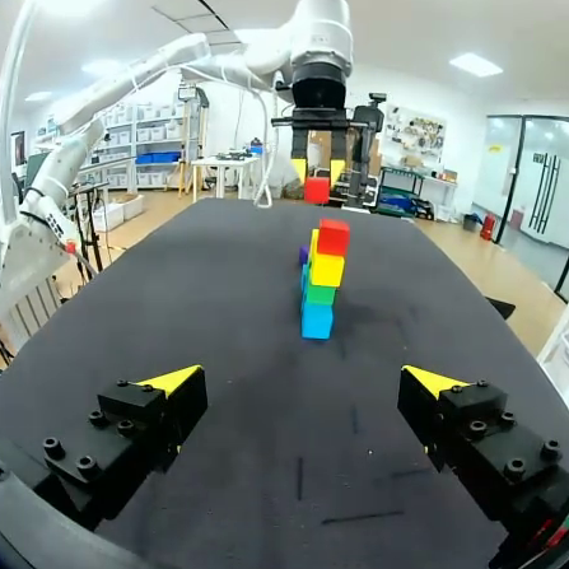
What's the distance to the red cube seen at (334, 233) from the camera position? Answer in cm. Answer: Roughly 26.8 cm.
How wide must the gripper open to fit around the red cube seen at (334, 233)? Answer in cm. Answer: Roughly 3.2 cm.
